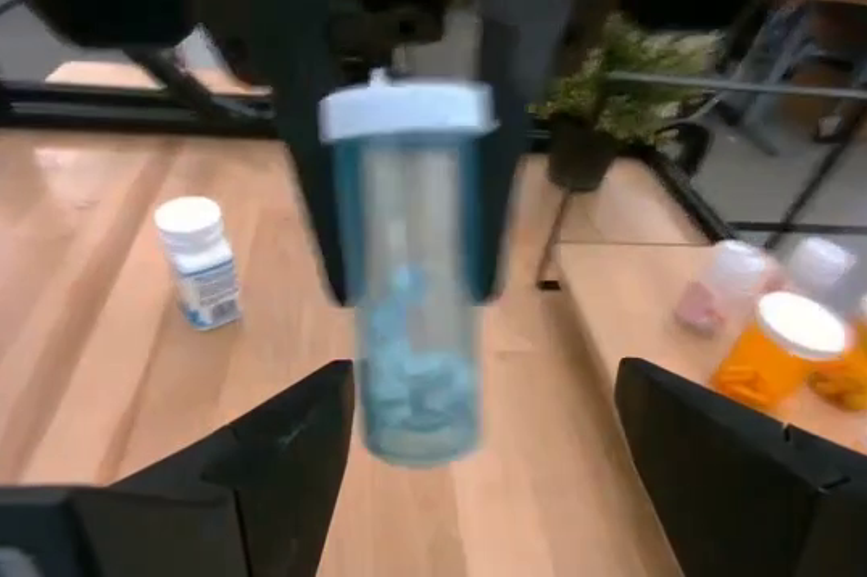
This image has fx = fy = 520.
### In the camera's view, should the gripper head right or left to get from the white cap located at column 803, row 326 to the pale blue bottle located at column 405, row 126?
Left

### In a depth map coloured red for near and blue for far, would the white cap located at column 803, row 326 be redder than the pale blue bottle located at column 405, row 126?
No

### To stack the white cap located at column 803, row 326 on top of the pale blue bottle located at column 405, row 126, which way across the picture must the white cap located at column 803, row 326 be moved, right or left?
Left

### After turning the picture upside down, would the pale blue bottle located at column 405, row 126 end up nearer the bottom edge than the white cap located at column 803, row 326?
Yes

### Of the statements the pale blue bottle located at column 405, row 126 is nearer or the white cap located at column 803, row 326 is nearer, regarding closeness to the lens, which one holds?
The pale blue bottle is nearer

